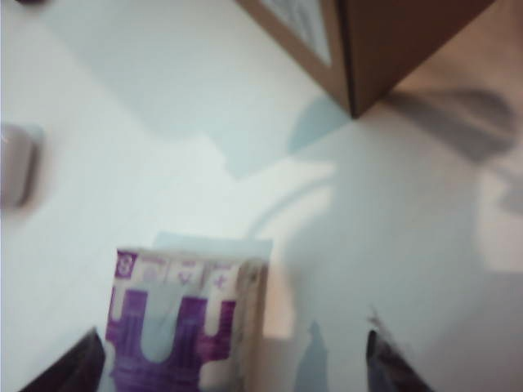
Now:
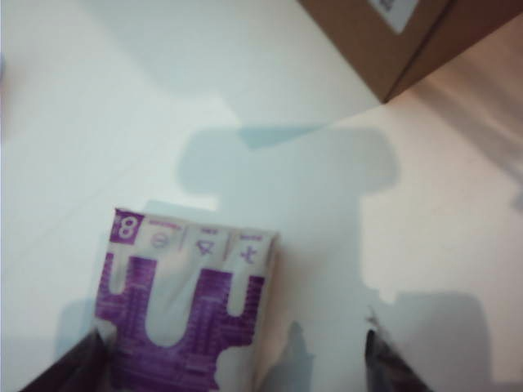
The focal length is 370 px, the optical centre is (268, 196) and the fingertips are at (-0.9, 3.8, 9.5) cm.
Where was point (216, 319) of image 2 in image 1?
[196, 339]
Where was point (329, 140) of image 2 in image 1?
[305, 161]
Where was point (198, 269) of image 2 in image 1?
[180, 297]
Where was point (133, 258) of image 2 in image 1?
[128, 291]
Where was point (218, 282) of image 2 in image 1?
[196, 308]
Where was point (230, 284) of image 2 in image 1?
[206, 309]
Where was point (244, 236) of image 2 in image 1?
[217, 266]
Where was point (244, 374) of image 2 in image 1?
[224, 383]
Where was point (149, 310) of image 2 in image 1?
[143, 333]
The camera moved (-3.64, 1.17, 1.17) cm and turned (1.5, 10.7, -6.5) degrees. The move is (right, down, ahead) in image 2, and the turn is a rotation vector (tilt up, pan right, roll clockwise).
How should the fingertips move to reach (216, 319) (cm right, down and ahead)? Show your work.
In image 1: (196, 339)
Lens distortion: small
Corrected for the turn = (196, 339) rotated by (-1.5, -10.7, 6.5) degrees = (102, 346)
Parallax in x = 102 − 216 = -114 px
Pixels from centre = 102 − 268 = -166 px
Depth = (focal length × move right − pixels from centre × move ahead) / parallax = (370 × (-3.64) − (-166) × 1.17) / (-114) = (-1346.8 − (-194.22)) / (-114) = -1152.58 / (-114) = 10.1 cm
Right of the camera = (x − centre x) × depth / focal length = (216 − 268) × 10.1 / 370 = -1.4 cm
Down from the camera = (y − centre y) × depth / focal length = (319 − 196) × 10.1 / 370 = 3.4 cm
Offset = (right, down, depth) − fingertips = (-1.4, 3.4, 10.1) − (-0.9, 3.8, 9.5) = (-0.5, -0.4, 0.6) cm
Is that point where the fingertips would close? maybe
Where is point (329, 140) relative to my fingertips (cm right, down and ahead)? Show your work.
In image 1: (305, 161)
Lens distortion: small
Corrected for the turn = (305, 161) rotated by (-1.5, -10.7, 6.5) degrees = (239, 171)
Parallax in x = 239 − 329 = -90 px
Pixels from centre = 239 − 268 = -29 px
Depth = (focal length × move right − pixels from centre × move ahead) / parallax = (370 × (-3.64) − (-29) × 1.17) / (-90) = (-1346.8 − (-33.93)) / (-90) = -1312.87 / (-90) = 14.6 cm
Right of the camera = (x − centre x) × depth / focal length = (329 − 268) × 14.6 / 370 = 2.4 cm
Down from the camera = (y − centre y) × depth / focal length = (140 − 196) × 14.6 / 370 = -2.2 cm
Offset = (right, down, depth) − fingertips = (2.4, -2.2, 14.6) − (-0.9, 3.8, 9.5) = (3.3, -6.0, 5.1) cm
Is that point where the fingertips would close? no
